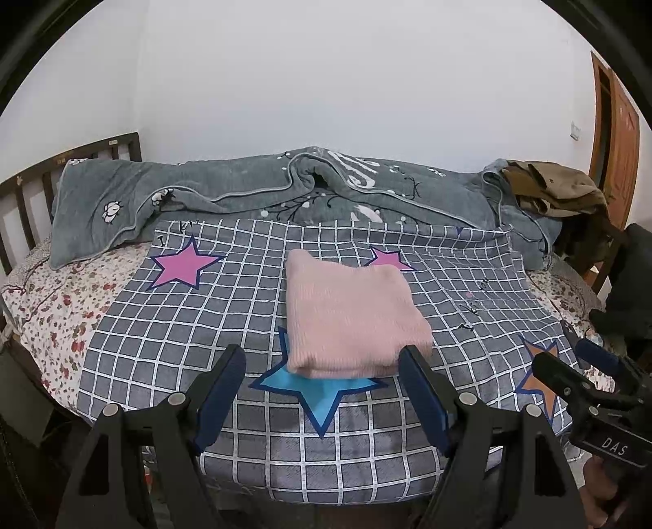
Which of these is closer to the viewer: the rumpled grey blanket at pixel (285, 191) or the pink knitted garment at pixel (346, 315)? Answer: It looks like the pink knitted garment is nearer.
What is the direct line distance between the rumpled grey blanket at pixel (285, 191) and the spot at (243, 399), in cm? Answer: Approximately 51.7 centimeters.
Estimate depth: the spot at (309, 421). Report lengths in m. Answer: I'd estimate 0.270 meters.
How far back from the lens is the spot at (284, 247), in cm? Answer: 59.4 centimeters or so.
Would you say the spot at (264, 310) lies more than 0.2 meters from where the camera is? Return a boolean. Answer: True
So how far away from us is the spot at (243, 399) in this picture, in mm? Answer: Around 278 millimeters.
